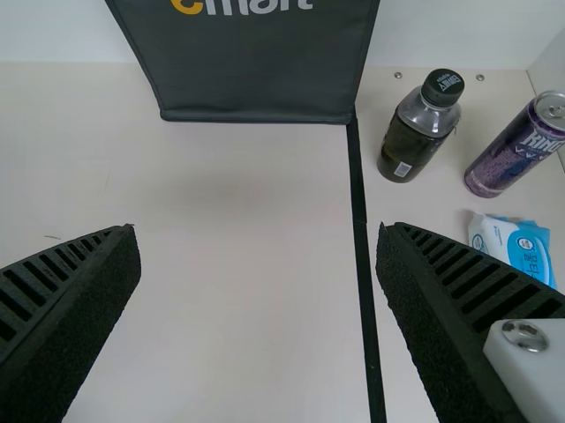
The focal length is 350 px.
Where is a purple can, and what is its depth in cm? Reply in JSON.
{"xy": [534, 136], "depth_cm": 37.8}
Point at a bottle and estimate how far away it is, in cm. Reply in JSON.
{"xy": [426, 116], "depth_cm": 39.3}
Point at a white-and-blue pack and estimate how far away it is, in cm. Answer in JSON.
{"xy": [518, 242], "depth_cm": 42.3}
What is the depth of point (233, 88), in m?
0.493
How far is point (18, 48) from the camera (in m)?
0.572
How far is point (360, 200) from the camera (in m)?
0.495
